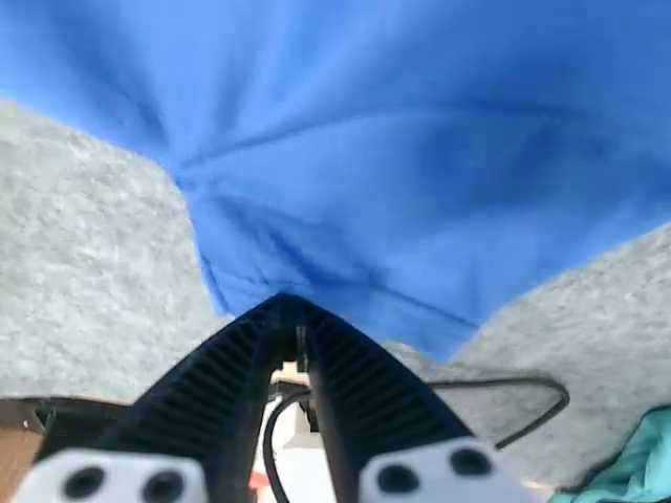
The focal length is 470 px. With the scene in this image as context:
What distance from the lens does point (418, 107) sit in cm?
11.9

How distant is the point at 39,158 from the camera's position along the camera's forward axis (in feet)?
0.435

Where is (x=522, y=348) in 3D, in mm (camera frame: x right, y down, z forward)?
(75, 40, 185)

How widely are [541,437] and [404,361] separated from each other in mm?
99

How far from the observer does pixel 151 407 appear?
0.090m

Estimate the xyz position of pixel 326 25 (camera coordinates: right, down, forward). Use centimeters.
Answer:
(-0.1, -4.7, 10.3)

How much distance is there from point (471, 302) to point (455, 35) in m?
0.093

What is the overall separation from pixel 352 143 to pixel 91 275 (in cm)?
10.4

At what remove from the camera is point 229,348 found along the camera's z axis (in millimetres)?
108

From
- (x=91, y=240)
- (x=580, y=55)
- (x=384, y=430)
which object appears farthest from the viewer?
(x=91, y=240)

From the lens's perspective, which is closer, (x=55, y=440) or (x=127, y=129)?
(x=127, y=129)

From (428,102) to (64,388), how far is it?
0.684ft

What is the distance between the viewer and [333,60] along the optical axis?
10.9 cm

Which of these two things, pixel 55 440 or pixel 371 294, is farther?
pixel 55 440

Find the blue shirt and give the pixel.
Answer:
(367,157)

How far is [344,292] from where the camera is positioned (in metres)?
0.160

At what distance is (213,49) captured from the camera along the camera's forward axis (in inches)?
4.26

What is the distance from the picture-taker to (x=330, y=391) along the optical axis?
9.7 cm
